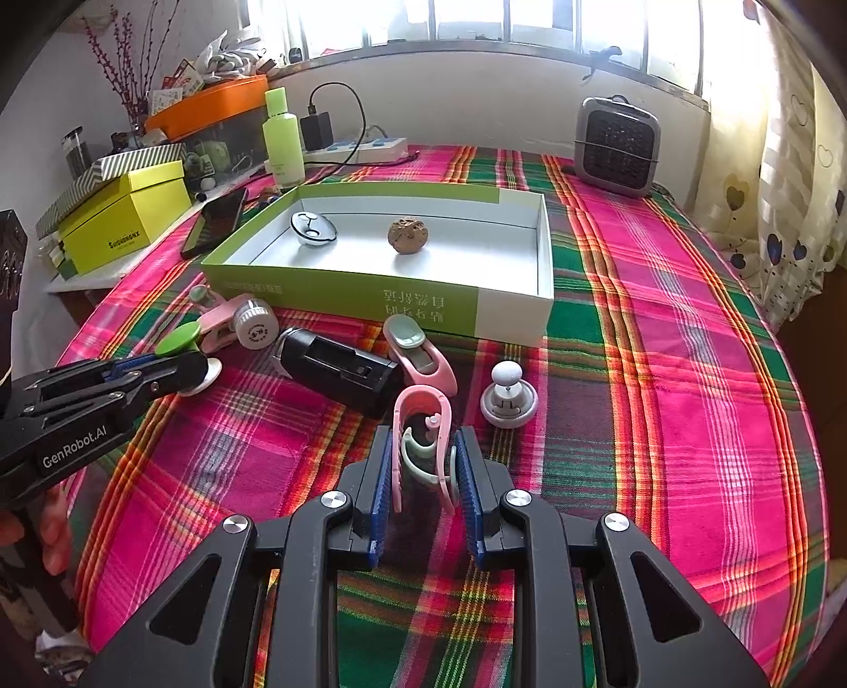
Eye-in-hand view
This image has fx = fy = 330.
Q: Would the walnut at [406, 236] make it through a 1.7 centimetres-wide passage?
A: no
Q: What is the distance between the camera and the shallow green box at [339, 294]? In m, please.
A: It's about 0.18 metres away.
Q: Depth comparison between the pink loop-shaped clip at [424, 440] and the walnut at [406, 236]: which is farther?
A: The walnut lies farther out.
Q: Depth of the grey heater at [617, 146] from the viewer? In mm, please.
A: That's 299 millimetres.
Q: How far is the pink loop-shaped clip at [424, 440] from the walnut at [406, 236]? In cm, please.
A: About 16 centimetres.
